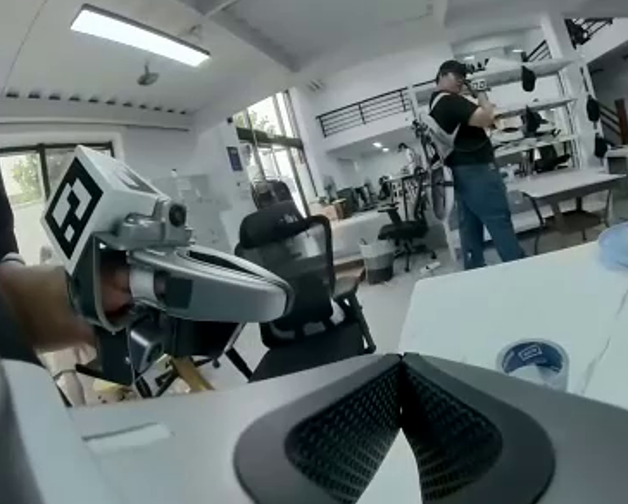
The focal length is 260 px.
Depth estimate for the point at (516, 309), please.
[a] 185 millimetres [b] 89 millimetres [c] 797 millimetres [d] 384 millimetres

d

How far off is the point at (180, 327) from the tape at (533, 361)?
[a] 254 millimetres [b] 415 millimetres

b

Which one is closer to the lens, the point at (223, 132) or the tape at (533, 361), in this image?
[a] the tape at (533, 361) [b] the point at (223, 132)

a

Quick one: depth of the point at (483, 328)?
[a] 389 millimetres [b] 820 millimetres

a

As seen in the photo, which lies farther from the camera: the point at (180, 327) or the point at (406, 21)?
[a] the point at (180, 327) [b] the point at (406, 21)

b

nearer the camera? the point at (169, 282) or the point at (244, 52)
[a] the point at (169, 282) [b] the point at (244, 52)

a

